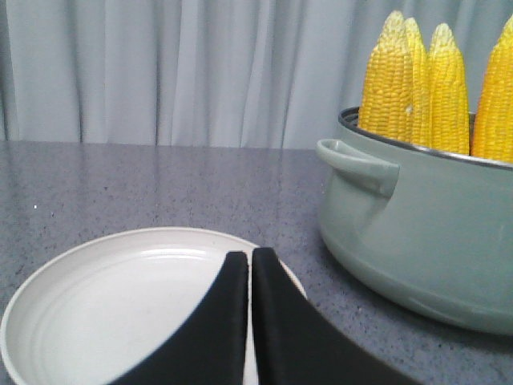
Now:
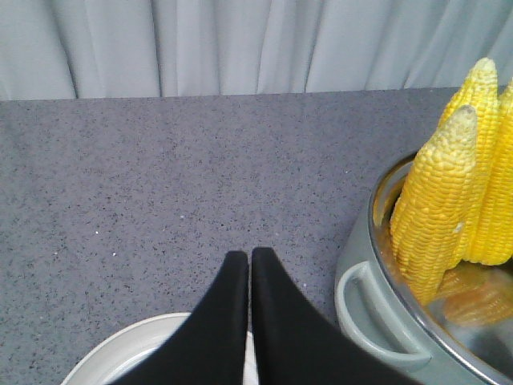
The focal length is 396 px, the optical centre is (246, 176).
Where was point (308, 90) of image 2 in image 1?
[284, 147]
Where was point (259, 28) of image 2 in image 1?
[241, 90]
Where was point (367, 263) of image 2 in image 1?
[340, 140]
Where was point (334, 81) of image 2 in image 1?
[306, 139]
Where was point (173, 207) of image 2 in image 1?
[164, 195]
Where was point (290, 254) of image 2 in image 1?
[276, 220]
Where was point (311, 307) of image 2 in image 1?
on the gripper
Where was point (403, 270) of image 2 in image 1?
hidden
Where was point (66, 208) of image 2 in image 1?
[63, 193]
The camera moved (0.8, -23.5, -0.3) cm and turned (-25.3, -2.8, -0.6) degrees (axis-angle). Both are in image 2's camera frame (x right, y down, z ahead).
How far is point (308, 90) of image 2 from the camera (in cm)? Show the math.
In image 1: (284, 147)
Lens distortion: small
With the camera's turn undone = (284, 147) rotated by (25.3, 2.8, 0.6) degrees = (312, -48)
Parallax in y = -48 − 90 = -138 px
Pixels from centre = -48 − 176 = -224 px
Depth = (focal length × move down − pixels from centre × move ahead) / parallax = (396 × (-23.5) − (-224) × (-0.3)) / (-138) = (-9306 − 67.2) / (-138) = -9373.2 / (-138) = 67.9 cm
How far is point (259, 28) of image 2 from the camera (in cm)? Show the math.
In image 1: (241, 90)
Lens distortion: small
With the camera's turn undone = (241, 90) rotated by (25.3, 2.8, 0.6) degrees = (264, -129)
Parallax in y = -129 − 28 = -157 px
Pixels from centre = -129 − 176 = -305 px
Depth = (focal length × move down − pixels from centre × move ahead) / parallax = (396 × (-23.5) − (-305) × (-0.3)) / (-157) = (-9306 − 91.5) / (-157) = -9397.5 / (-157) = 59.9 cm
